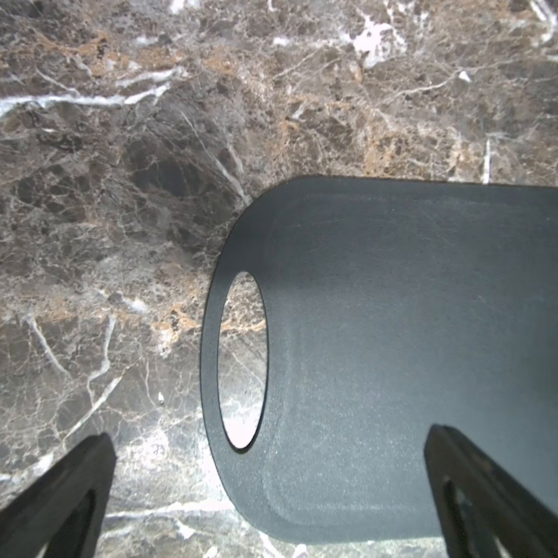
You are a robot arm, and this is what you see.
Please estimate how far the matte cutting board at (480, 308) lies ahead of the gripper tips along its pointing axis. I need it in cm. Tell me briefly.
About 10.8 cm.
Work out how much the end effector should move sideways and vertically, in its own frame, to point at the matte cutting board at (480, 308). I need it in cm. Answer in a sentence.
Move 14.2 cm to the right and 2.4 cm down.
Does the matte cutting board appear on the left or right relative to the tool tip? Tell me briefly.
Right for the matte cutting board.
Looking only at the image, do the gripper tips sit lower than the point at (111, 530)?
No.
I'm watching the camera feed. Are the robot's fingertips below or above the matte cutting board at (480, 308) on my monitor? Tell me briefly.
The robot's fingertips appear below the matte cutting board at (480, 308) in the photo.
